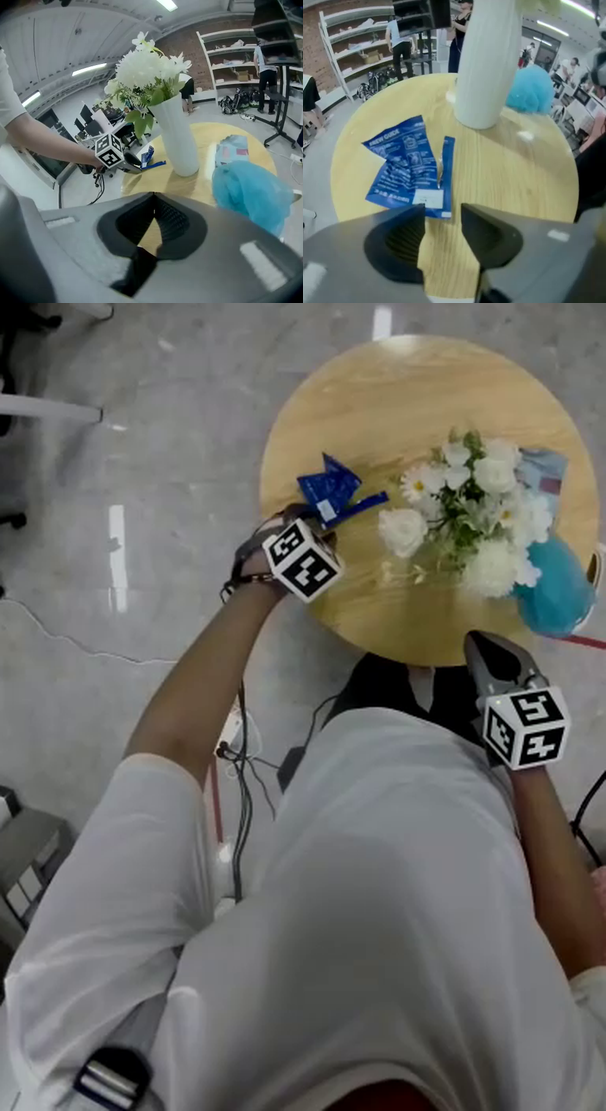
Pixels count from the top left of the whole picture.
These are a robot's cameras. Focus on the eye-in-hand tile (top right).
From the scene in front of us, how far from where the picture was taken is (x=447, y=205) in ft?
0.366

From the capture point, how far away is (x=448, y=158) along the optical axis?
0.501ft

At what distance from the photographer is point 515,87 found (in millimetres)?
218

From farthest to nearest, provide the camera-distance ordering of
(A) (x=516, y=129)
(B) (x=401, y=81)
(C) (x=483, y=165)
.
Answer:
(B) (x=401, y=81) → (A) (x=516, y=129) → (C) (x=483, y=165)

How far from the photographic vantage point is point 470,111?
17.1 centimetres

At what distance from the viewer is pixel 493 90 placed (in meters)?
0.133

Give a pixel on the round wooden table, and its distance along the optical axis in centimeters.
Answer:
(523, 182), 14.7 centimeters

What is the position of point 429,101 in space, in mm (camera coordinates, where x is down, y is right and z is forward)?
(-123, -59, 237)

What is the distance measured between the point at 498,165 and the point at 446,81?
32.6cm

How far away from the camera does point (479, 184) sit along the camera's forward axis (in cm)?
13.7

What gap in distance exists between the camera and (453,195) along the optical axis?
12.5 centimetres

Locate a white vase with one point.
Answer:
(488, 57)

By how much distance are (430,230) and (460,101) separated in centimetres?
19.2

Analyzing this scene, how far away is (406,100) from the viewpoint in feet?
0.766

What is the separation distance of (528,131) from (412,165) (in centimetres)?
24.9

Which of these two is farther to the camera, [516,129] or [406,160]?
[516,129]

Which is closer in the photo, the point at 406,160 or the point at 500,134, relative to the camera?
the point at 406,160

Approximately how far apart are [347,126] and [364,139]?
0.301 feet

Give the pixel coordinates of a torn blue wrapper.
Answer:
(403, 166)

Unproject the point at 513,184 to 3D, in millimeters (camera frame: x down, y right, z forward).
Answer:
(47, 88, 143)
